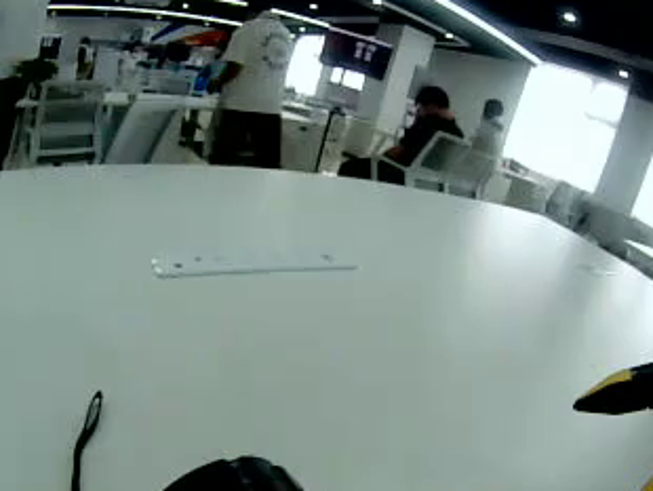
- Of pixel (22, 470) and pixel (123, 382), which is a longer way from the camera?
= pixel (123, 382)
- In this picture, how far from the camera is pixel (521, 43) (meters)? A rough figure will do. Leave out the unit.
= 5.5
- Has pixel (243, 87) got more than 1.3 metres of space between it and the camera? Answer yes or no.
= Yes
